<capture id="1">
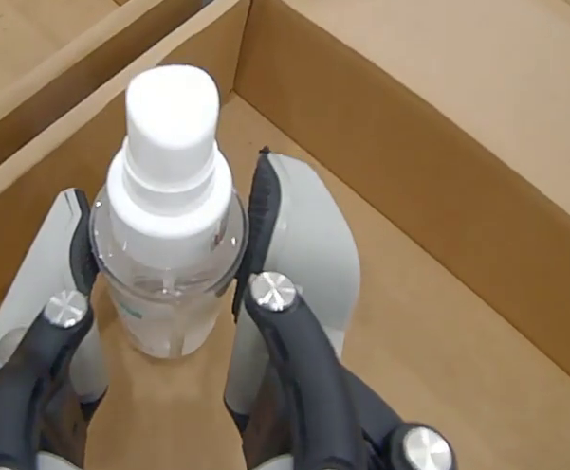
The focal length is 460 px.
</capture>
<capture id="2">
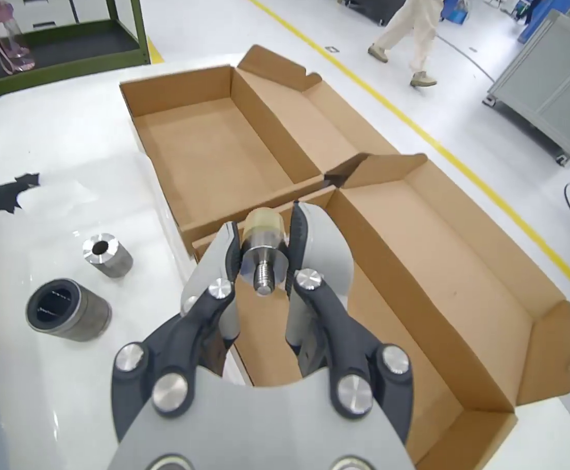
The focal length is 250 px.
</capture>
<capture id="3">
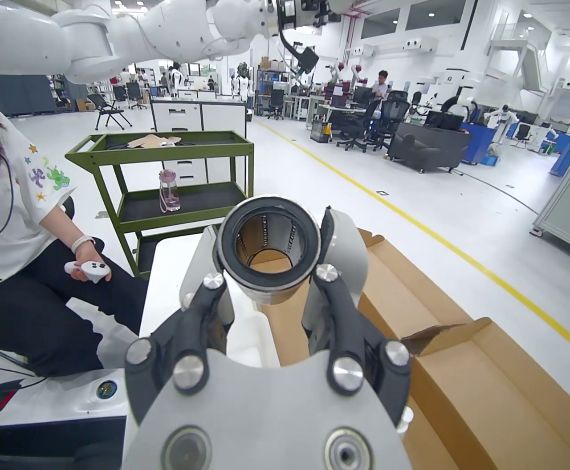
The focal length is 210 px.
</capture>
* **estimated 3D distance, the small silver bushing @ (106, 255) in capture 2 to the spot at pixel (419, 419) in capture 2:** 403 millimeters
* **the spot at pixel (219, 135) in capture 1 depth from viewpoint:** 221 millimeters
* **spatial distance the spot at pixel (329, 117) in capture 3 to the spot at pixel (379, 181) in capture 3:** 2199 millimeters
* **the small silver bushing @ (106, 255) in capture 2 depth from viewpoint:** 263 millimeters
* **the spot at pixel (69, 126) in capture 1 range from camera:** 140 millimeters
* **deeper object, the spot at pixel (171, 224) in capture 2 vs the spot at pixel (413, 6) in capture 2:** The spot at pixel (413, 6) in capture 2
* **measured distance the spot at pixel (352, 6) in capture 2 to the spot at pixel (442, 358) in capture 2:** 4079 millimeters
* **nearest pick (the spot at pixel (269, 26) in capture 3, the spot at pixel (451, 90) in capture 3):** The spot at pixel (269, 26) in capture 3
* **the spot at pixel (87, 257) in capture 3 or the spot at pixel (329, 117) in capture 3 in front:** The spot at pixel (87, 257) in capture 3
